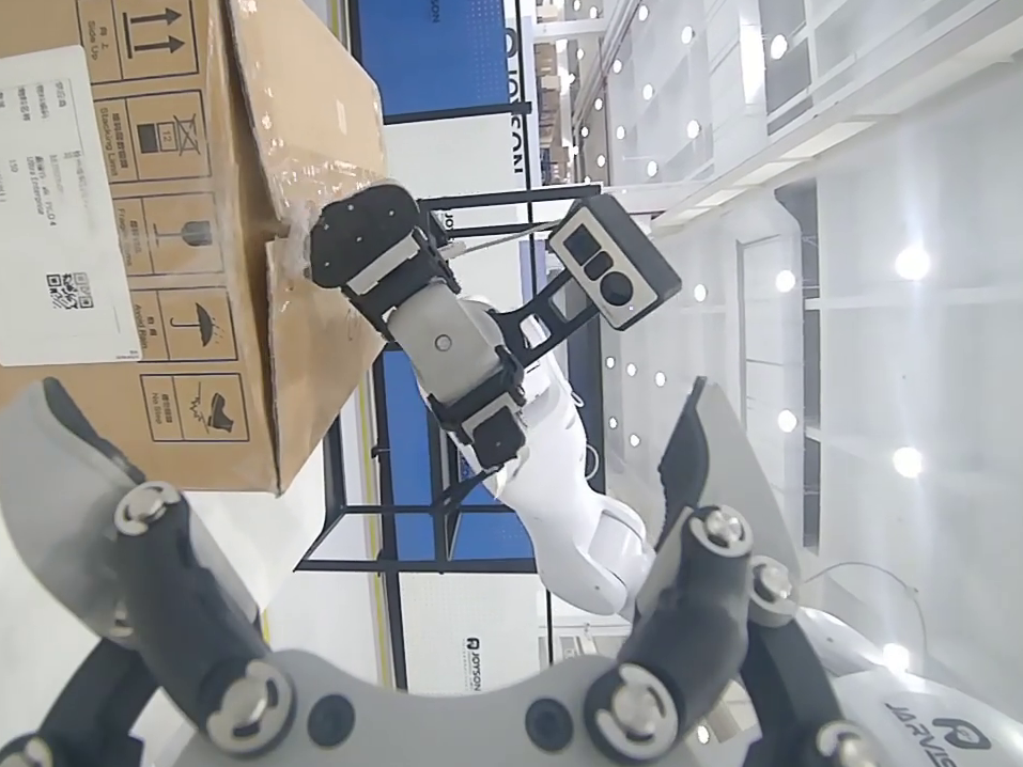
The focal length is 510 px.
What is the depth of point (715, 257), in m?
5.301
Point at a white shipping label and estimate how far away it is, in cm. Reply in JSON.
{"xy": [27, 162], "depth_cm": 20.2}
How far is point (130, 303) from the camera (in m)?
0.216
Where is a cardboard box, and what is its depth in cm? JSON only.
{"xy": [126, 123], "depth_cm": 19.5}
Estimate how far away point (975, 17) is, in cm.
281.6
